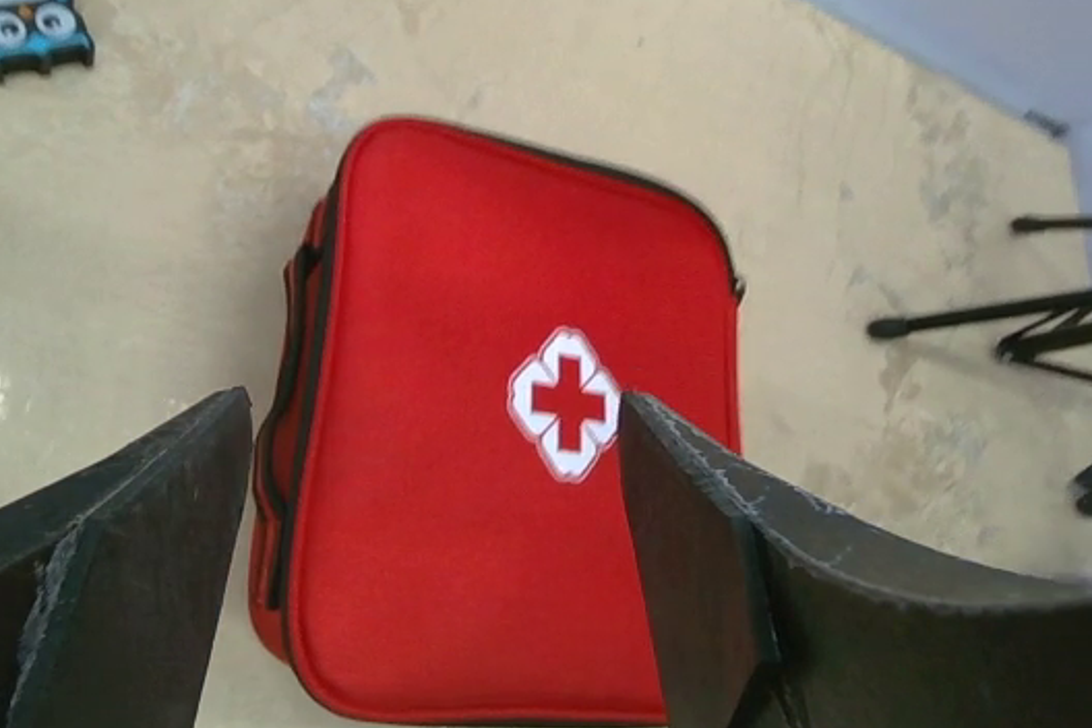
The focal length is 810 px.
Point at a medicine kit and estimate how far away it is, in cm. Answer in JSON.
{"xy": [505, 458], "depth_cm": 33.1}
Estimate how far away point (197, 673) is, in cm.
11.9
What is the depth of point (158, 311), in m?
0.39
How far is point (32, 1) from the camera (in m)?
0.39
